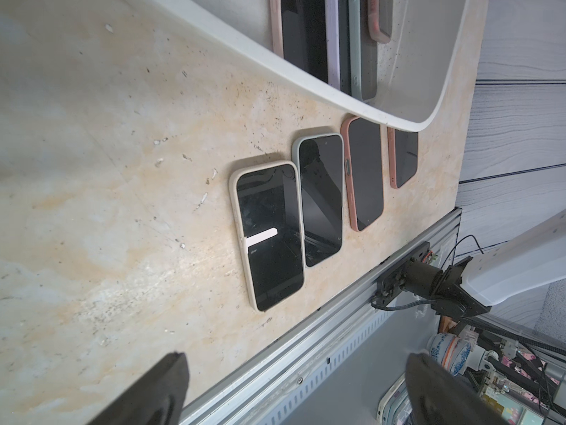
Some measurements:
Let me know the depth of the spot at pixel (132, 366). I need it in centimeters. 19.8 centimetres
Can you estimate how far the spot at pixel (132, 366) is from the spot at pixel (316, 141)? I need it in centimeters. 26.1 centimetres
For the log: distance between the spot at pixel (375, 280) and the spot at pixel (528, 195)? I need it in centimeters. 43.5 centimetres
